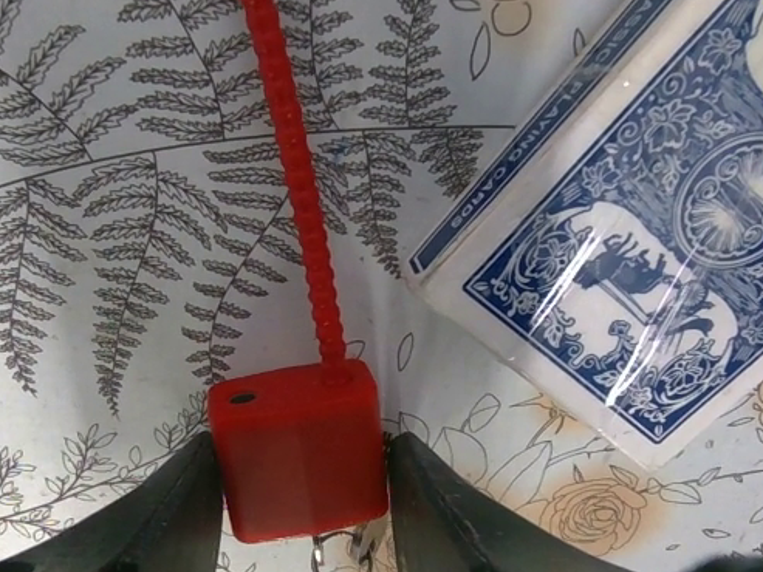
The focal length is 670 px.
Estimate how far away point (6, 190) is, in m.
0.123
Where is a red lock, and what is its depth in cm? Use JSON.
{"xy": [296, 415], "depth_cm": 13.1}
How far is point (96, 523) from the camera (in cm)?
9.2
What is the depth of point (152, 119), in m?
0.119
